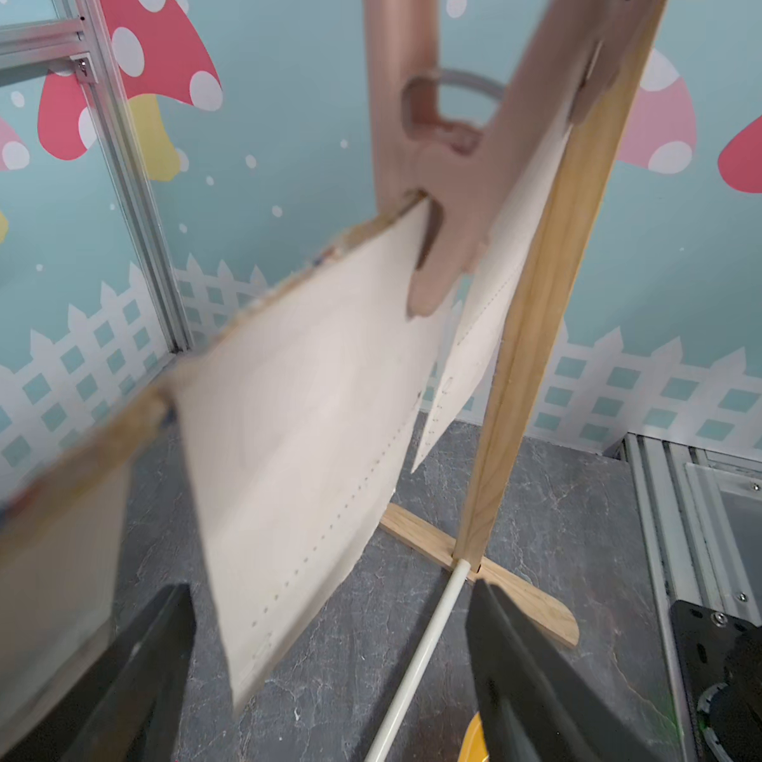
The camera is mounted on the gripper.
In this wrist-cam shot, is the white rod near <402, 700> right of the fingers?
yep
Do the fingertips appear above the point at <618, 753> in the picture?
Yep.
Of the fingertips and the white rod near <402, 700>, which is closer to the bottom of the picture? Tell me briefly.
The white rod near <402, 700> is nearer the bottom of the picture than the fingertips.
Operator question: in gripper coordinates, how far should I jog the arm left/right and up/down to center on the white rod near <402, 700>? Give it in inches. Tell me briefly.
It's 2.6 in right and 12.2 in down.
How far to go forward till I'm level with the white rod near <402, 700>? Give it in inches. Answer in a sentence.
The gripper's remaining advance to be level with the white rod near <402, 700> is 5.6 in.
